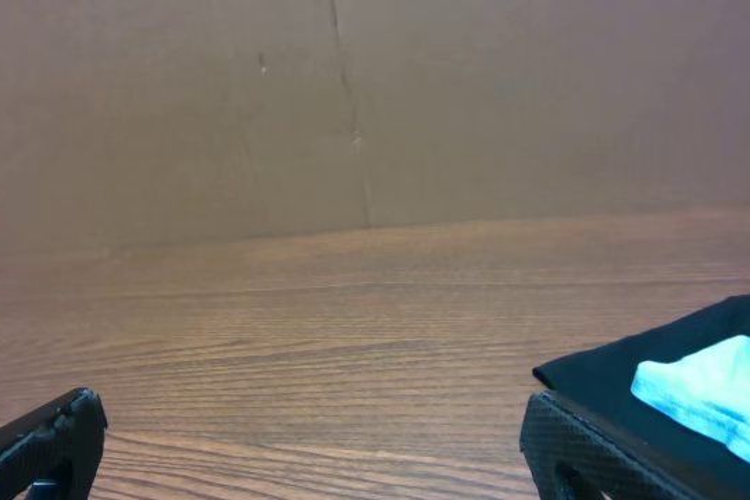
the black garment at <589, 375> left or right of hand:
right
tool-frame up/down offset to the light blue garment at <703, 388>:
12.3 cm down
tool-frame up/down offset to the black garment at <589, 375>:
14.7 cm down
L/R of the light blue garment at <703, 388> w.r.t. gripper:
right
